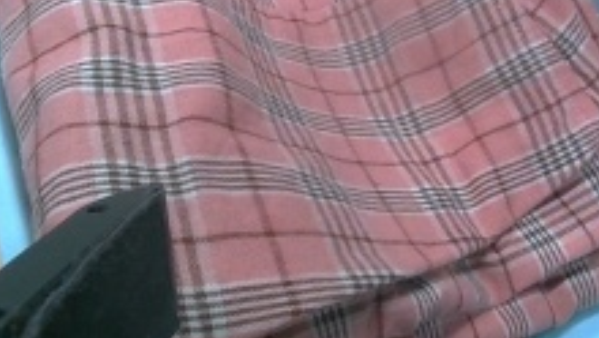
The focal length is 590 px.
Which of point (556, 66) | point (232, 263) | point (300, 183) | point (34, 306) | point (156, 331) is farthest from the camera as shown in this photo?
point (556, 66)

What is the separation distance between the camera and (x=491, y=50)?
0.191 metres

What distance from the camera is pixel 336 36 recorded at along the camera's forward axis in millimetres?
214

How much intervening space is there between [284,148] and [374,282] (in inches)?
1.69

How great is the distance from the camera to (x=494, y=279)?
0.179 meters

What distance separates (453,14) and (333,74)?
46mm

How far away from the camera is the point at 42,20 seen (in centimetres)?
16.2

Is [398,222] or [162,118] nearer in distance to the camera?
[162,118]

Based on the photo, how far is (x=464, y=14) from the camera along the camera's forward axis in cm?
19.7

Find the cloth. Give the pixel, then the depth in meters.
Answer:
(344, 77), 0.207 meters

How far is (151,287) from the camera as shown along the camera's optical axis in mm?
88

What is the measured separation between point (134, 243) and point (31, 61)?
93mm

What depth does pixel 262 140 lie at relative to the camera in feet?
0.508

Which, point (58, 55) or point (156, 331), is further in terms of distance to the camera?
point (58, 55)

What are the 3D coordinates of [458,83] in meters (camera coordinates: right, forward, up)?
(0.054, 0.196, 0.029)

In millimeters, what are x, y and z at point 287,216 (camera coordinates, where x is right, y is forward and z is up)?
(-2, 139, -11)

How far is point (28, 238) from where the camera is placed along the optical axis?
140 millimetres
